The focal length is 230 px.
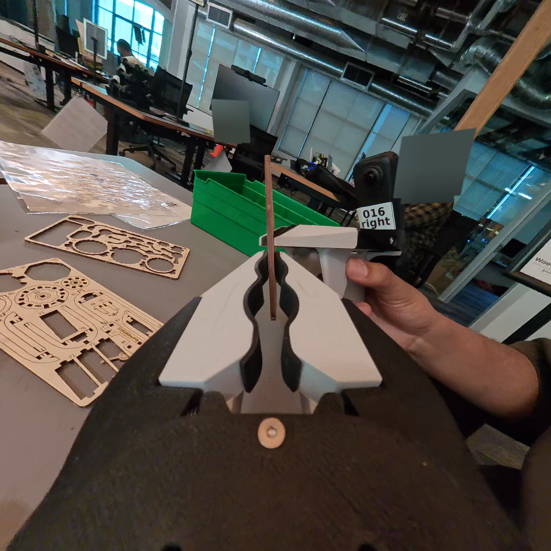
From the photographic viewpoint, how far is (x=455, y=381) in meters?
0.246

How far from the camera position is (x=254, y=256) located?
0.123m

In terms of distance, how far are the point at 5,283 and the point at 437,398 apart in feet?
1.069

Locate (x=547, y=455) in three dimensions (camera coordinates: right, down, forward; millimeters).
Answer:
(244, 162, 208)

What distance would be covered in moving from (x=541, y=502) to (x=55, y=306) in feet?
1.441

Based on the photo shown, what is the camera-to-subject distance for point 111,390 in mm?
62

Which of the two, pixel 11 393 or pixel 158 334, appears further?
pixel 11 393

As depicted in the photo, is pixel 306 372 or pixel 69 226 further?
pixel 69 226

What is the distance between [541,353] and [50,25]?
26.470ft

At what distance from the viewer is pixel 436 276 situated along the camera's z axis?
381.0 cm

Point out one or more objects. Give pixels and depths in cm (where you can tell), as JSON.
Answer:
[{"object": "thin wooden parts sheet", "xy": [269, 208], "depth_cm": 13.4}, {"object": "grey table", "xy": [190, 286], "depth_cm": 31.3}, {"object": "clear plastic sleeve", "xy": [74, 178]}, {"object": "green bin", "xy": [238, 208], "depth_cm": 41.7}]

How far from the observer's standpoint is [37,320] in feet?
0.631

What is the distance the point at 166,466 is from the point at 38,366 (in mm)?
194

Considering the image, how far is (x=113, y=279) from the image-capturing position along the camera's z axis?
268 millimetres

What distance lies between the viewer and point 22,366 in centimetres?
16.6

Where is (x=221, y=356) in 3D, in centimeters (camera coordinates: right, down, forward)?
(-1.7, 2.5, 7.1)

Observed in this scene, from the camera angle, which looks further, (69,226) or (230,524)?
(69,226)

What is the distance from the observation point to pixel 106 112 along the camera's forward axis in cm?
265.9
